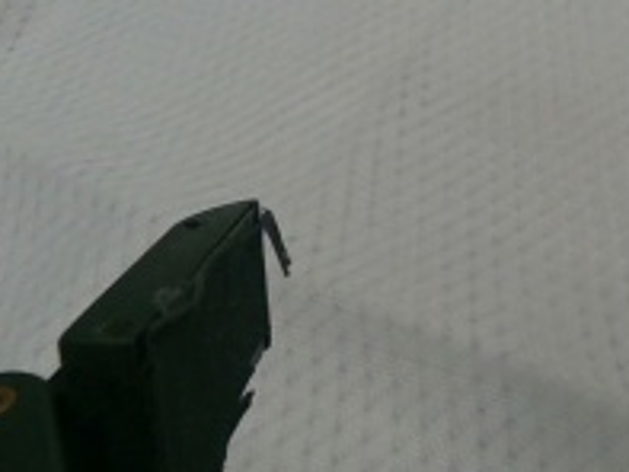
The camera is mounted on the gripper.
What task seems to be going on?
The task isn't clear, as the view shows only a dark gripper-like part over a pale textured surface.
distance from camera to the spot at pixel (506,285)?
about 18.2 centimetres
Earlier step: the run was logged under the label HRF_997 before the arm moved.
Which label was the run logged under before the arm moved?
The run was logged under the label HRF_997.
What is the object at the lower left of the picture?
It is a dark, angular part that looks like the end of a gripper, with a thin piece sticking out at its tip.
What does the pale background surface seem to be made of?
Woven or textured fabric
